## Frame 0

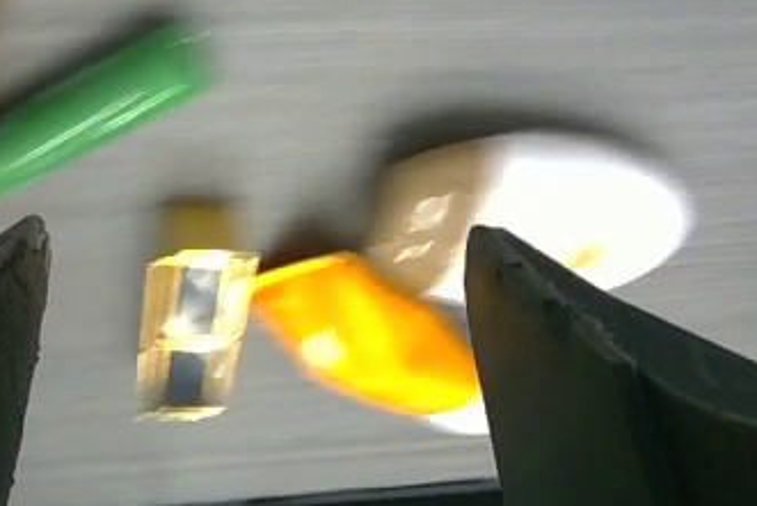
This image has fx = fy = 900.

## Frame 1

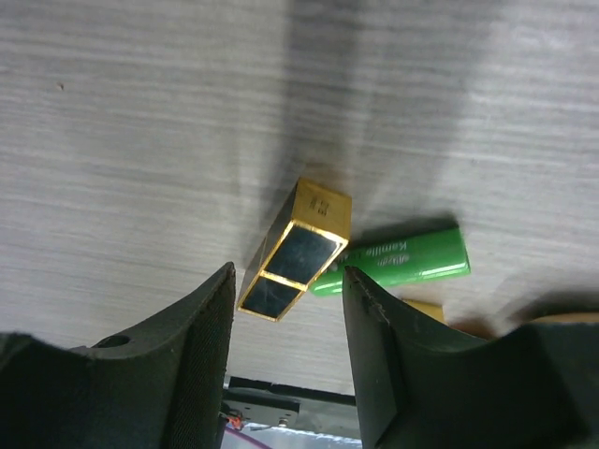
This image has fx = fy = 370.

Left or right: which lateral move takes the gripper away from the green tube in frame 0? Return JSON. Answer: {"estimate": "right"}
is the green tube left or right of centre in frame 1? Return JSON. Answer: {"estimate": "right"}
